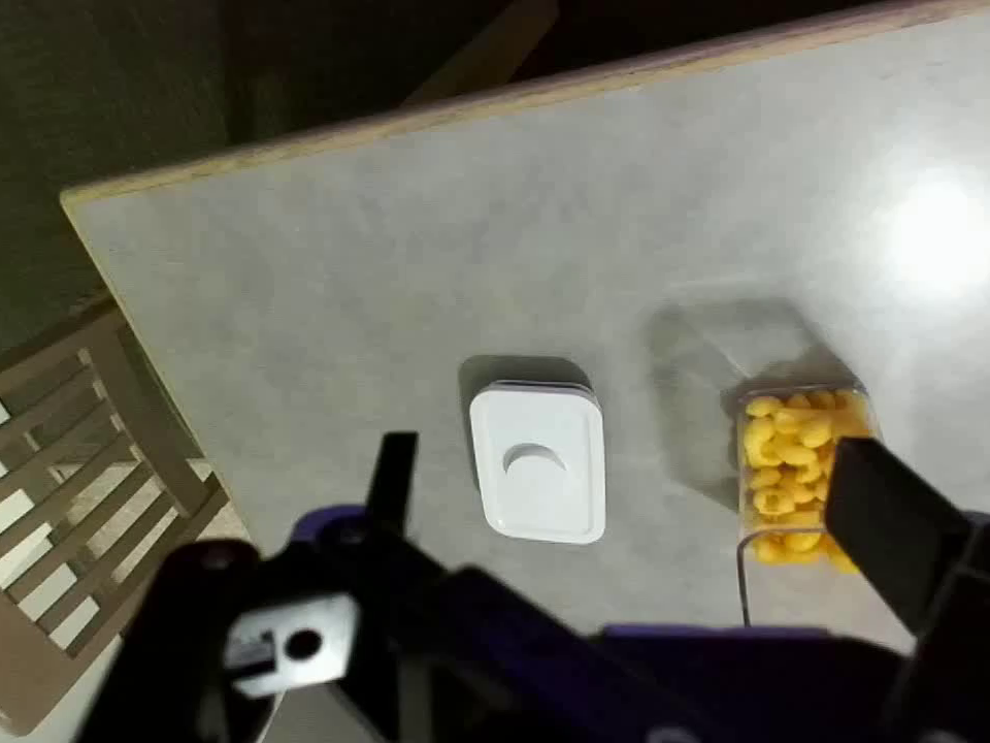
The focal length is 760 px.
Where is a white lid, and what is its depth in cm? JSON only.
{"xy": [536, 421], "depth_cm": 60.1}
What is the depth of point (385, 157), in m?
0.534
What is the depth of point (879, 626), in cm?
68.4
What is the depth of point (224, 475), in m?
0.777
